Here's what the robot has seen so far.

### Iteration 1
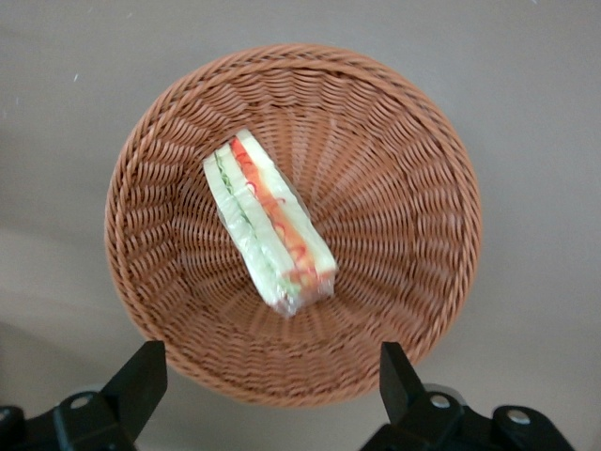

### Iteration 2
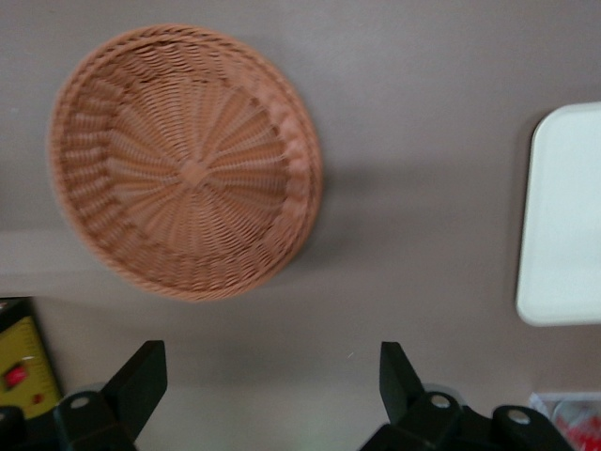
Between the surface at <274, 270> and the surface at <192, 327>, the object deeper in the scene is the surface at <192, 327>.
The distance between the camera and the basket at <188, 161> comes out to 43 cm.
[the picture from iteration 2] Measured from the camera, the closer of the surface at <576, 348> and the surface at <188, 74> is the surface at <188, 74>.
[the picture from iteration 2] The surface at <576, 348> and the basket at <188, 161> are 56 cm apart.
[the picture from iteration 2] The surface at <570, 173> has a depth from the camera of 41 cm.
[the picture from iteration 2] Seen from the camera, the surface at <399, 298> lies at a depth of 48 cm.
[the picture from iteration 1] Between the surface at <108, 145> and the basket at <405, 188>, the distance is 26 cm.
